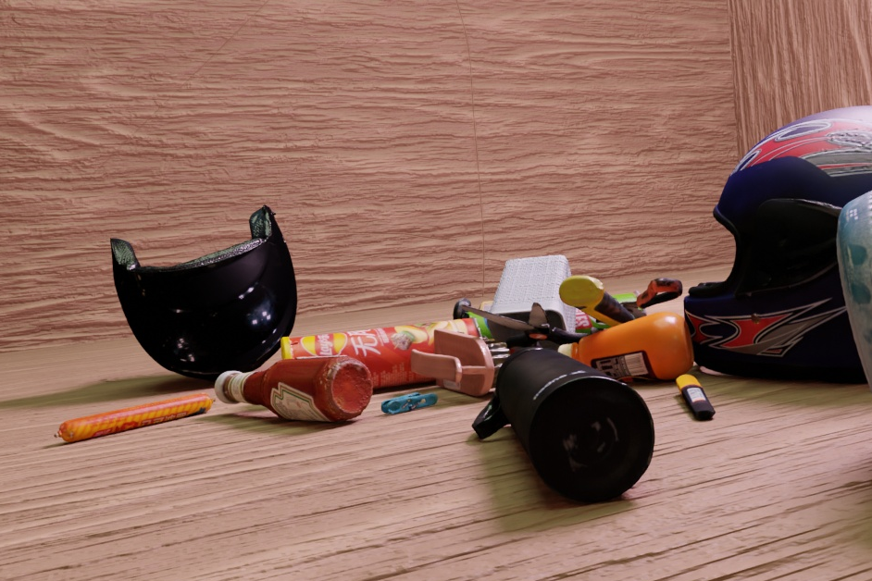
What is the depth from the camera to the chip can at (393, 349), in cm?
94.7
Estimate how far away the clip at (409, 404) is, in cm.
79.8
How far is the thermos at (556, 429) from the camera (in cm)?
56.2
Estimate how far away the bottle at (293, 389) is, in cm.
81.5
